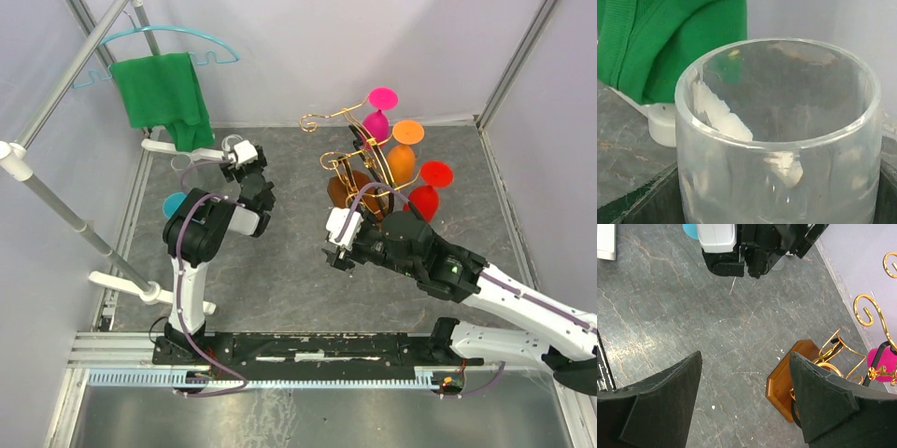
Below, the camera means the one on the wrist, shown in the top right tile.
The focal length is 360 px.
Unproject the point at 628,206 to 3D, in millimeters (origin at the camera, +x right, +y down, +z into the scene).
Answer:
(-32, 26, 100)

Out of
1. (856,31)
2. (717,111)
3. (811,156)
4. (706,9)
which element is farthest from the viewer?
(856,31)

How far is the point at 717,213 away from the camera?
4.17 inches

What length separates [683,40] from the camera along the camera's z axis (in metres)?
0.264

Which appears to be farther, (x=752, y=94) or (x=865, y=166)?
(x=752, y=94)

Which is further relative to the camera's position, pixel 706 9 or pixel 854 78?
pixel 706 9

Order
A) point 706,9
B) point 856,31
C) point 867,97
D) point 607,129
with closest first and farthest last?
point 867,97
point 706,9
point 856,31
point 607,129

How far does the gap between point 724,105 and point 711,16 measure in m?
0.124

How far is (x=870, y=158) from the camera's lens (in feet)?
0.349

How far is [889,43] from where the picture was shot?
13.35 inches

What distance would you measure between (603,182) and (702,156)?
260 mm

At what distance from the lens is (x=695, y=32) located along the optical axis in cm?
25.6

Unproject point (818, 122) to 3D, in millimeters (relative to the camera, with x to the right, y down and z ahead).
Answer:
(29, 4, 138)

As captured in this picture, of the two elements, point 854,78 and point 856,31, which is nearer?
point 854,78

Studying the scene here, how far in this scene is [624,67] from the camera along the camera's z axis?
0.278 metres

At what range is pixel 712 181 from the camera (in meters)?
0.102

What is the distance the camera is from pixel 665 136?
359 millimetres

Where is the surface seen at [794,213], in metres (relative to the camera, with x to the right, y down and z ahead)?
(0.014, 0.029, 0.100)

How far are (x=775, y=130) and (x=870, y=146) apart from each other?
1.98 inches

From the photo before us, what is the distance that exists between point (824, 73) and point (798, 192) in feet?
0.172

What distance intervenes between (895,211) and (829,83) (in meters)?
0.051

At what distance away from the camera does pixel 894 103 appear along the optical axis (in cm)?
36.6

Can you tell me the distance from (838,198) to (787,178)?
0.020 metres
